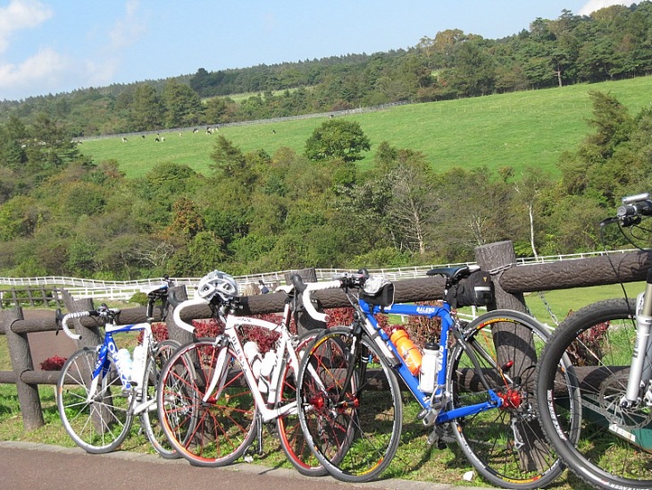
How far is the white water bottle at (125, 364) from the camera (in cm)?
587.1
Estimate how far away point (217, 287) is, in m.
5.090
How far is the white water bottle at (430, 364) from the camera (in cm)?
408.2
